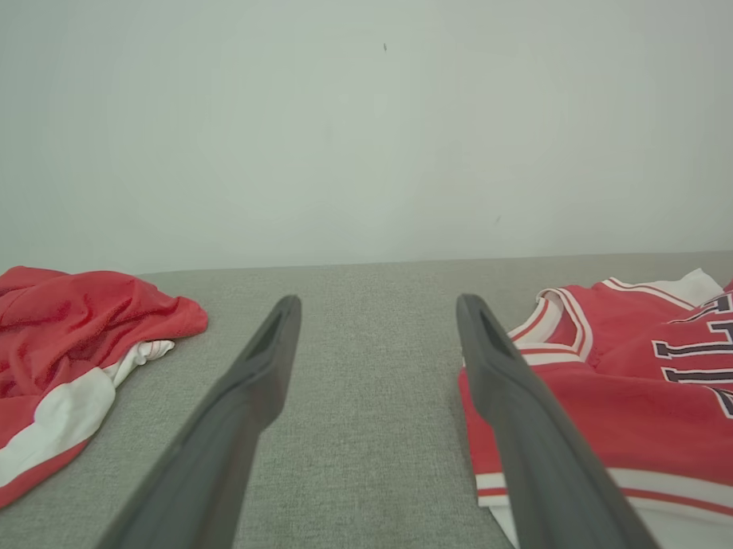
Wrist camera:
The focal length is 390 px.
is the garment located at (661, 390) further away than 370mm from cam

No.

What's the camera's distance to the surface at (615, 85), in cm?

56.1

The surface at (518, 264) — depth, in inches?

18.3

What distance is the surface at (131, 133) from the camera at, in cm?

55.8

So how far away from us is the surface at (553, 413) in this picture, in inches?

2.7

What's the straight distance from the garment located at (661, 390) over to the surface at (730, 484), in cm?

5.3

